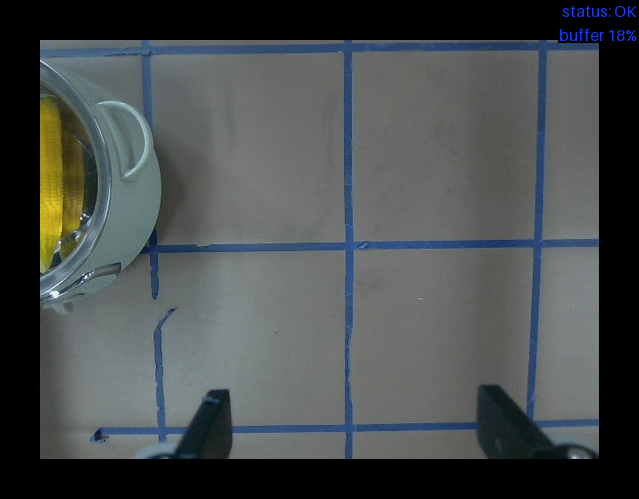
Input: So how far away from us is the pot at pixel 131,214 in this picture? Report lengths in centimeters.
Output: The camera is 40.5 centimetres from the pot at pixel 131,214.
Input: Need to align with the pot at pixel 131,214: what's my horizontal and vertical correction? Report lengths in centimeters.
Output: Move 20.4 centimetres to the left and 6.9 centimetres up.
